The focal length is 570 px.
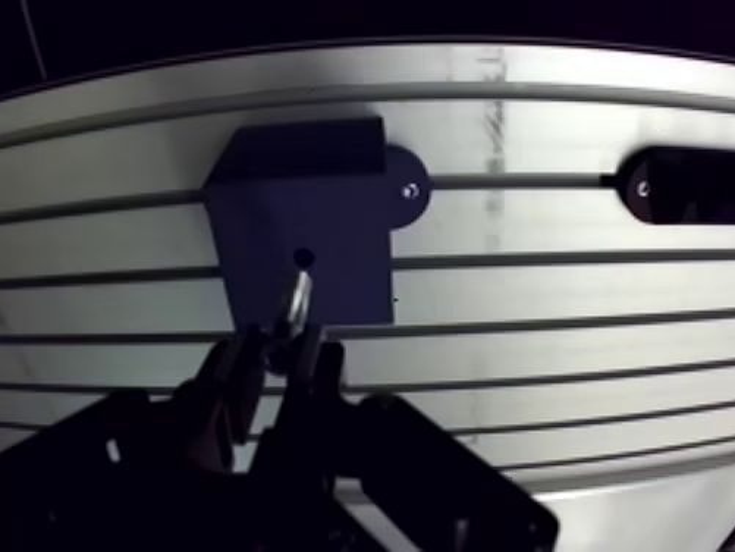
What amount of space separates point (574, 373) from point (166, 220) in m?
0.29

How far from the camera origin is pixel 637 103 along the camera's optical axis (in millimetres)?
263

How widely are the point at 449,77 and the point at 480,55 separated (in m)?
0.02

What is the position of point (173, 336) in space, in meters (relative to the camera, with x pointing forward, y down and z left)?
(0.360, 0.040, 0.130)

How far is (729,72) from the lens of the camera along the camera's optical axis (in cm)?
24.6

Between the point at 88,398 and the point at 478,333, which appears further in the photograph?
the point at 88,398

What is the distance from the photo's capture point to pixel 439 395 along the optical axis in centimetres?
38.1

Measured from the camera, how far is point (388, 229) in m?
0.23

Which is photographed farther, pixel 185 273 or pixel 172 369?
pixel 172 369

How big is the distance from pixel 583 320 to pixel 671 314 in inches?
2.63

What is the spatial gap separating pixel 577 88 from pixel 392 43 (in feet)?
0.32

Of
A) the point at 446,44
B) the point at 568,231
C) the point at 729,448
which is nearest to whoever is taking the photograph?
the point at 446,44

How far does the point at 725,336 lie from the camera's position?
0.35 m

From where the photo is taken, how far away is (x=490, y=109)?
268 millimetres

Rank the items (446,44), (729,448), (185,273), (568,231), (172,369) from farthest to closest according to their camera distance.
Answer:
(729,448)
(172,369)
(185,273)
(568,231)
(446,44)

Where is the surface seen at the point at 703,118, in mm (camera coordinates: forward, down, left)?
(262, -89, -185)

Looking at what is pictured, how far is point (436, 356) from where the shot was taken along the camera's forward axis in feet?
1.18

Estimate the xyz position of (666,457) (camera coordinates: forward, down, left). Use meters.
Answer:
(0.430, 0.160, -0.266)

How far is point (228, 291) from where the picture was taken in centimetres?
24.5

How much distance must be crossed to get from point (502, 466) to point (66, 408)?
360 mm

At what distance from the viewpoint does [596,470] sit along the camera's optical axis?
1.428 feet

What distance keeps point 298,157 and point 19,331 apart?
27.1 cm

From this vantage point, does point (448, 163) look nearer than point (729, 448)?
Yes
